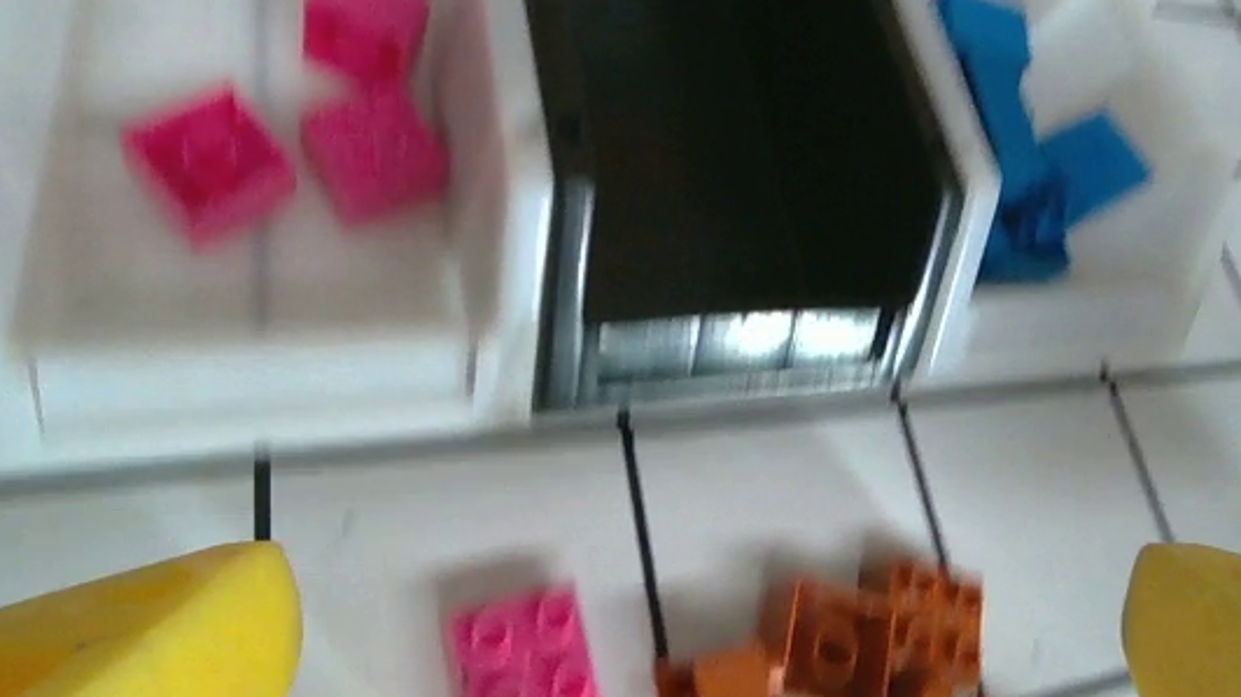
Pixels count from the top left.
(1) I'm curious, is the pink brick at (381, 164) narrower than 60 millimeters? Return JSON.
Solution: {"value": true}
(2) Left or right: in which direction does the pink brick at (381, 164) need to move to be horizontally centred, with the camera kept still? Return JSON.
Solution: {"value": "right"}
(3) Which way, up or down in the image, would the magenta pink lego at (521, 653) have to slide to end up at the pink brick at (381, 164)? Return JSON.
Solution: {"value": "up"}
